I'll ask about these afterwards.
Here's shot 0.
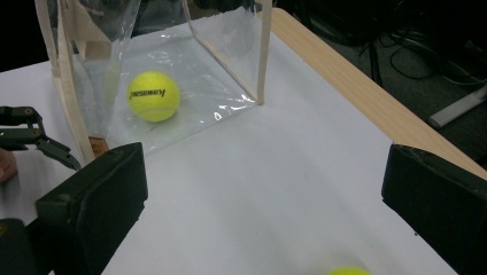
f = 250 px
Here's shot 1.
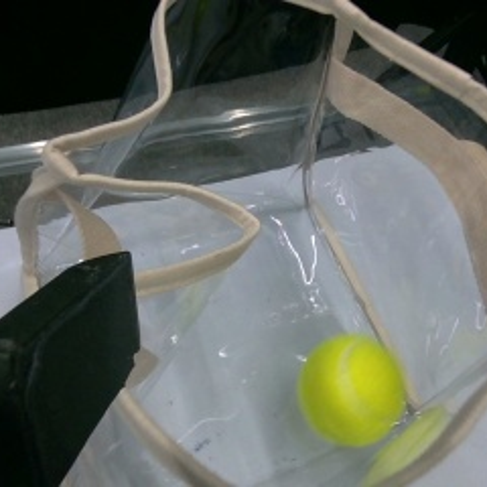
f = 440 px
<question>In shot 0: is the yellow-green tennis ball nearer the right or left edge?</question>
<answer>left</answer>
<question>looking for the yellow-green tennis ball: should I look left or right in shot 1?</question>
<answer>right</answer>
